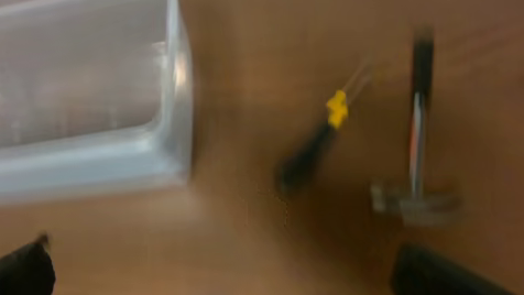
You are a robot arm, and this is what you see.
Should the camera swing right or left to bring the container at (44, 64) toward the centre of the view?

Left.

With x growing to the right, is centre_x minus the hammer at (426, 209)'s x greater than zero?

No.

